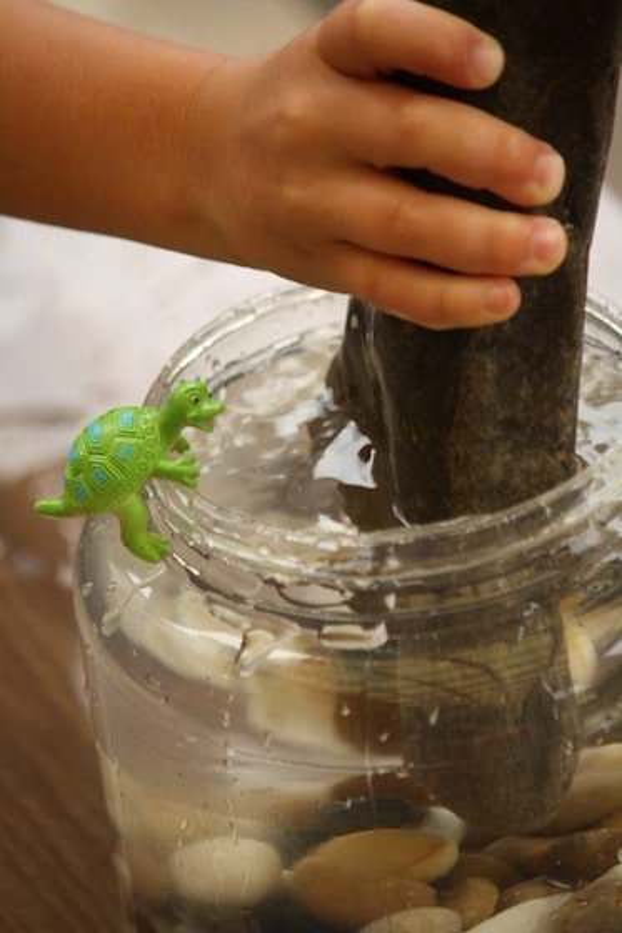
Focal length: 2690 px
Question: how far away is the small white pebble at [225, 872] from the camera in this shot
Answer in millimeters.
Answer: 580

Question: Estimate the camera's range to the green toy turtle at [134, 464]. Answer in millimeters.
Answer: 545

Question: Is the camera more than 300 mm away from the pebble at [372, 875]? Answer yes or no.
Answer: yes

